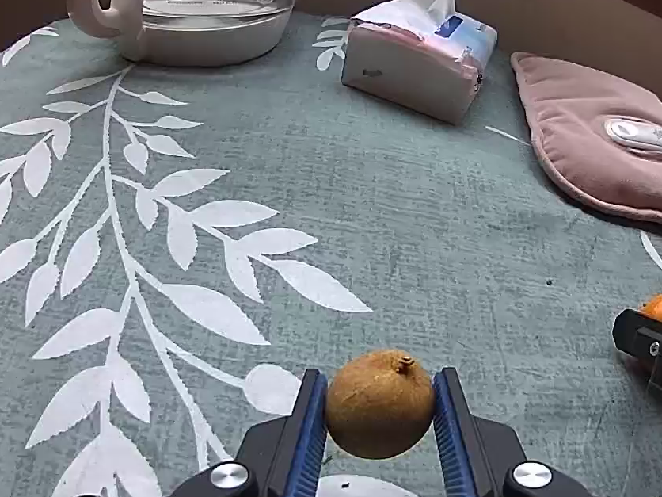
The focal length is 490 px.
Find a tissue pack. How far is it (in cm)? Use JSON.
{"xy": [413, 51], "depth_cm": 30.5}
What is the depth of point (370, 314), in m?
0.19
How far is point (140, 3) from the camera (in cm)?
27.5
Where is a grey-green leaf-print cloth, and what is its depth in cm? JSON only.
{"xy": [92, 266], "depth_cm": 17.0}
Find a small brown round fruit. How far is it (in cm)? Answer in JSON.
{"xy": [378, 413], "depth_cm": 10.9}
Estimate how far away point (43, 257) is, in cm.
16.5
